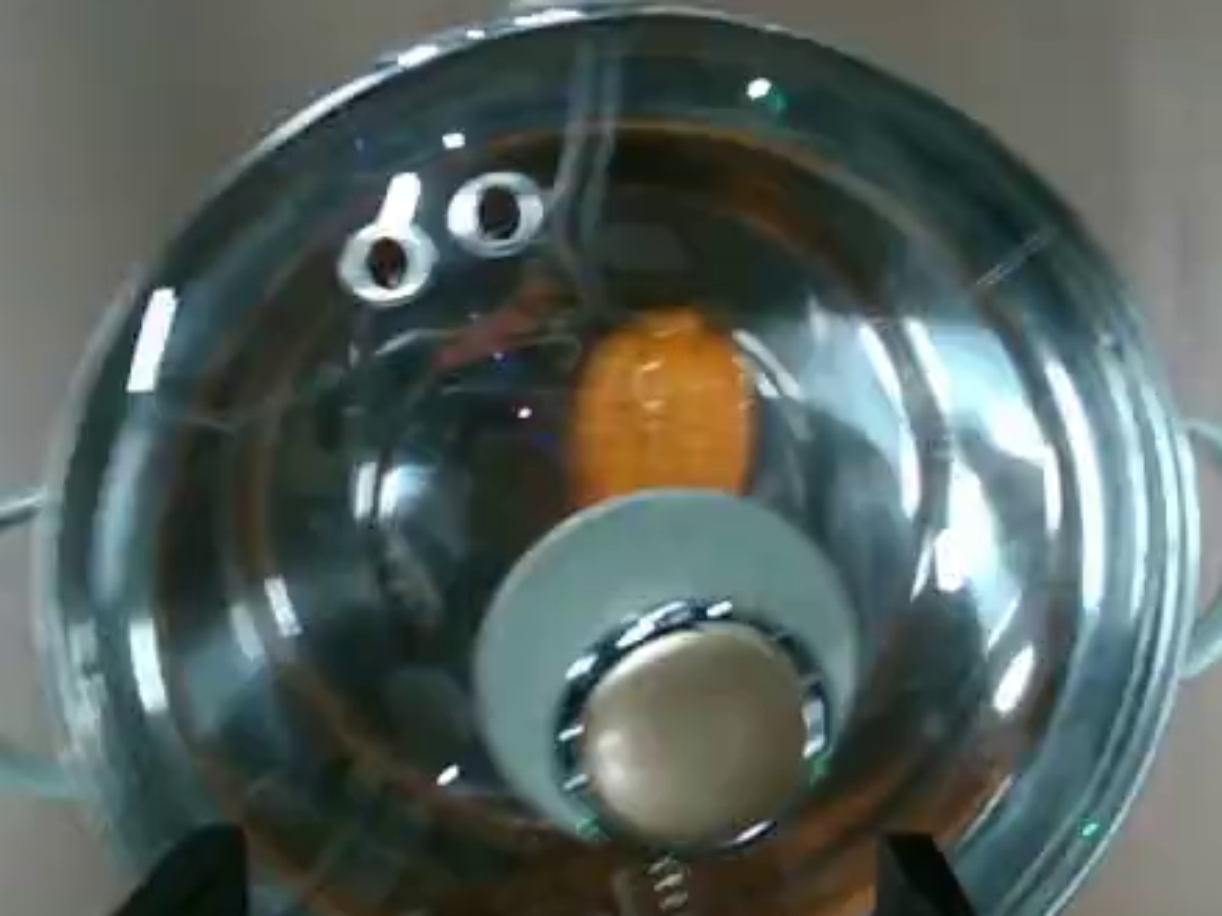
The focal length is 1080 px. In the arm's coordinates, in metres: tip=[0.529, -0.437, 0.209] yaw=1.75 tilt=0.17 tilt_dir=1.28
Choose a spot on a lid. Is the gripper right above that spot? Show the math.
Lid: pixel (833, 477)
Spot straight below the gripper: (556, 775)
Offset right in the image ~ 0.082 m
Offset up in the image ~ 0.028 m
Image right, in the arm's axes = (cos(yaw), sin(yaw)) = (cos(1.75), sin(1.75)) = (-0.178, 0.984)
Image up, in the arm's axes = (-sin(yaw), cos(yaw)) = (-0.984, -0.178)
Move = offset right * image right + offset up * image up = 0.082 * (-0.178, 0.984) + 0.028 * (-0.984, -0.178) = (-0.042, 0.076) m
Goal = tip + move = (0.529, -0.437) + (-0.042, 0.076) = (0.487, -0.361) m
Distance to move = sqrt((-0.042)**2 + 0.076**2) = 0.087 m
Lined up (within 0.02 m)? 0.087 >= 0.02, so no
